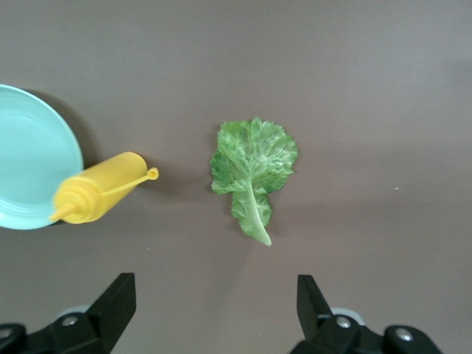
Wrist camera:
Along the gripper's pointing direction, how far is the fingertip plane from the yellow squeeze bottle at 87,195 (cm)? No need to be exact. 11 centimetres.
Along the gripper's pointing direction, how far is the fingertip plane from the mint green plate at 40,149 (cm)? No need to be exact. 24 centimetres.
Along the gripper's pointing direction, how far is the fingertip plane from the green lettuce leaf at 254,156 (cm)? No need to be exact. 23 centimetres.
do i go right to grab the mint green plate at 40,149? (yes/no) No.
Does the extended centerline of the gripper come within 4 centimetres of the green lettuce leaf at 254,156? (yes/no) No.
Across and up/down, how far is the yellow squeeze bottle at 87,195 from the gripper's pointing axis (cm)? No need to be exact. Left by 13 centimetres, up by 3 centimetres.
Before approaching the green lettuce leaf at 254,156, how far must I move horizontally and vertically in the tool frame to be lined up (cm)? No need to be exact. Right by 4 centimetres, up by 6 centimetres.
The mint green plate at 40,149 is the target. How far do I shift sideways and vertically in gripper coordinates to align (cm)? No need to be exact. Left by 26 centimetres, up by 7 centimetres.
